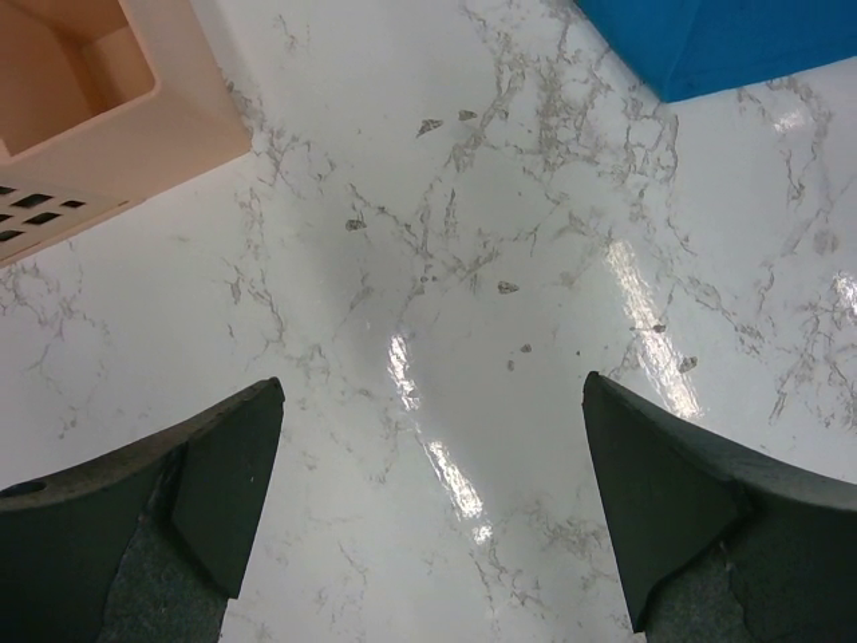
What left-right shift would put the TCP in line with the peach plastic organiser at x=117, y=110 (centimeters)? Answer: 11.2 left
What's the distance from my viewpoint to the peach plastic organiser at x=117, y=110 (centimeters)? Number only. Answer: 18.5
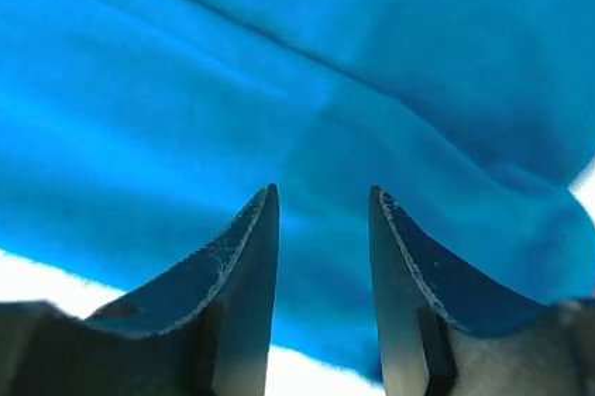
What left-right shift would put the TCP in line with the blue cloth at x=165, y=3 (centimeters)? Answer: 4.2 left
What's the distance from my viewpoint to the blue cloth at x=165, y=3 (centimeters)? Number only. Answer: 14.8
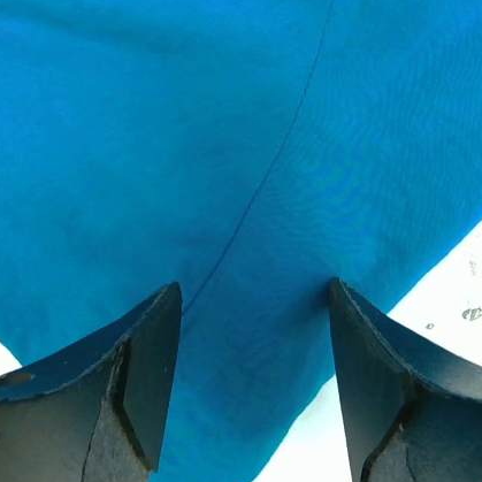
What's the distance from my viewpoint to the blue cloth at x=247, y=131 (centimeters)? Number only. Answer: 14.7
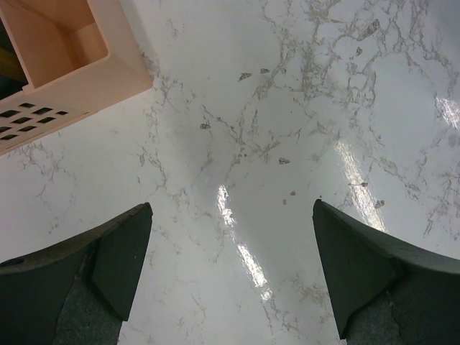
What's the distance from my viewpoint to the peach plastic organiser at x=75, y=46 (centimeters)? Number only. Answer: 27.9
